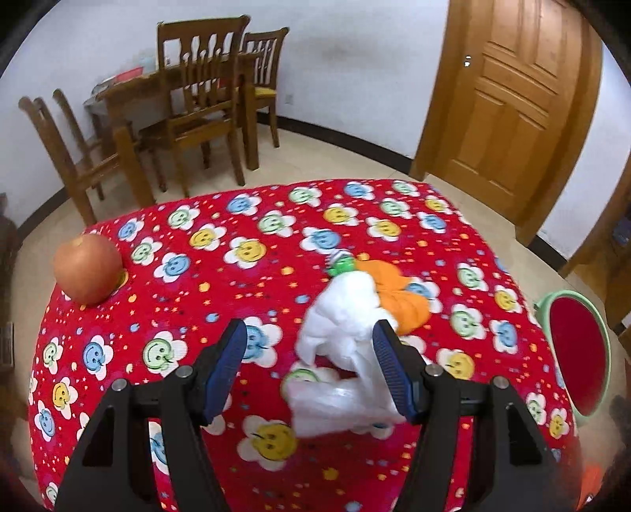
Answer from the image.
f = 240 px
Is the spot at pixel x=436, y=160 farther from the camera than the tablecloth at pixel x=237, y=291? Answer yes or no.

Yes.

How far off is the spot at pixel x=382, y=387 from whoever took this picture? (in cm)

Approximately 11.2cm.

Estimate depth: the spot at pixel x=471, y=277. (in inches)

Approximately 8.5in.

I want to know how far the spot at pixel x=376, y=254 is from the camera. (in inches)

Approximately 9.0in.

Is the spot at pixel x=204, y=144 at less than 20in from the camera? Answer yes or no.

No.

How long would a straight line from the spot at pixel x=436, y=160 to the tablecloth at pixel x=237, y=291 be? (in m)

Approximately 1.769m.

